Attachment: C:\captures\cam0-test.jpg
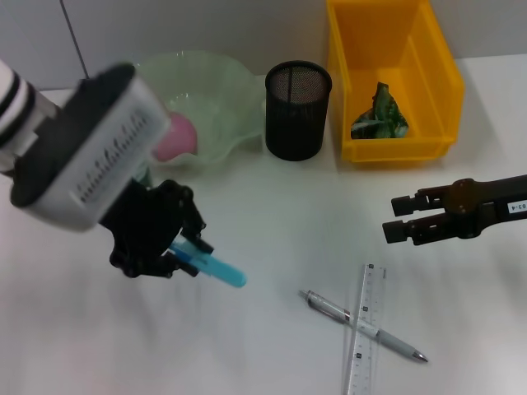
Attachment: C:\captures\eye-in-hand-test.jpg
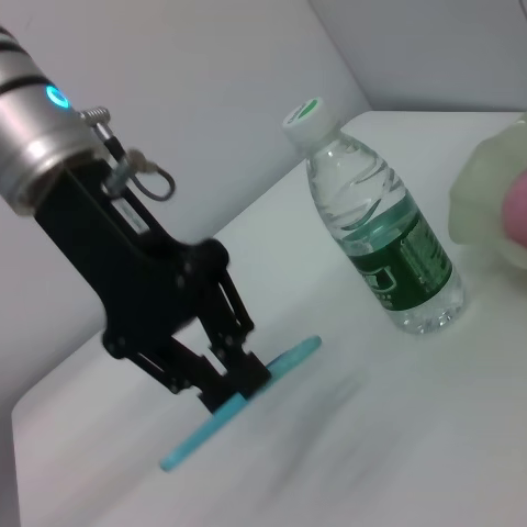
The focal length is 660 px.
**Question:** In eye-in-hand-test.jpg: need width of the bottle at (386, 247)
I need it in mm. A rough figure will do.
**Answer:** roughly 58 millimetres

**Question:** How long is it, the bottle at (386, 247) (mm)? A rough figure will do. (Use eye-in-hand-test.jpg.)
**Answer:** It's 179 millimetres long.

